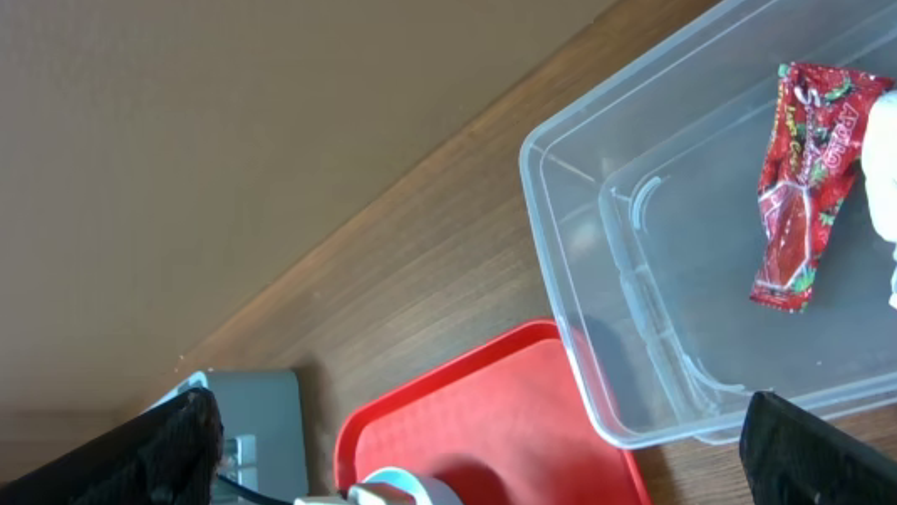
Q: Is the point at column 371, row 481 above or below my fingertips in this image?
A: Below
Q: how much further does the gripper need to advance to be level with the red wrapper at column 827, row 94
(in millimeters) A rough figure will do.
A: 226mm
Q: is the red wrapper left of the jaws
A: No
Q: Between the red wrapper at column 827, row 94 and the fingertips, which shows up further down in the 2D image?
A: The fingertips
